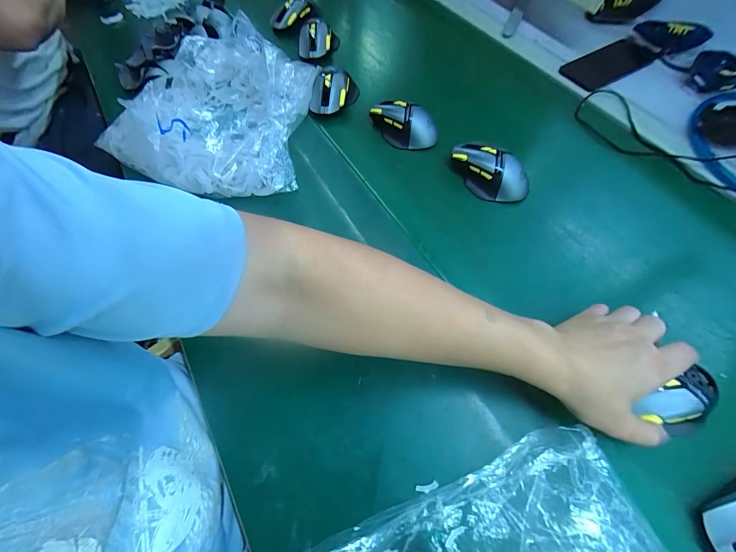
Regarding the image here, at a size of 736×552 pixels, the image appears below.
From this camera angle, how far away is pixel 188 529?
277 millimetres

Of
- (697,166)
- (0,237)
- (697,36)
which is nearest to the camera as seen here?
(0,237)

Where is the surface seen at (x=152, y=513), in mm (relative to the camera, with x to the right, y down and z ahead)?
(-176, 193, 266)

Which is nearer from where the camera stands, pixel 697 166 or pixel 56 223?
pixel 56 223

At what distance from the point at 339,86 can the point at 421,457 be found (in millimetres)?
571

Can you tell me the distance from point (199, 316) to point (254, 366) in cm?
18.3

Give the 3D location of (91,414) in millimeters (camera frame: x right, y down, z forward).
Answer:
(-213, 107, 252)

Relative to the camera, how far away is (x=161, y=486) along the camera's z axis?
28.0cm

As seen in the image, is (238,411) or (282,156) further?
(282,156)

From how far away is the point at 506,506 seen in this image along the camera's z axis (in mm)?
283

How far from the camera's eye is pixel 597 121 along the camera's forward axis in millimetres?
524

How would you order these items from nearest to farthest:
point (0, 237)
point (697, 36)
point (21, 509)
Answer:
1. point (0, 237)
2. point (21, 509)
3. point (697, 36)

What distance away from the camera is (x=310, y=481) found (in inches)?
12.01

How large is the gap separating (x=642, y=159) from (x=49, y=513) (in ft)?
2.45

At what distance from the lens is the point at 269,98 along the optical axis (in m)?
0.53

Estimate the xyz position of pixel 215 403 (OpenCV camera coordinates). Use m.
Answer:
(-0.158, 0.132, 0.339)

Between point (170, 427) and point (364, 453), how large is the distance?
187mm

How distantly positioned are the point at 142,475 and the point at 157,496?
0.02 meters

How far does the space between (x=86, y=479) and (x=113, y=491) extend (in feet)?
0.08

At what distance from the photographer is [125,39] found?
0.81 metres

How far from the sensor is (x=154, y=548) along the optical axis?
25.6 centimetres

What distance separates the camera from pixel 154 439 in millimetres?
298

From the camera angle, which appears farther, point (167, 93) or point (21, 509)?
point (167, 93)
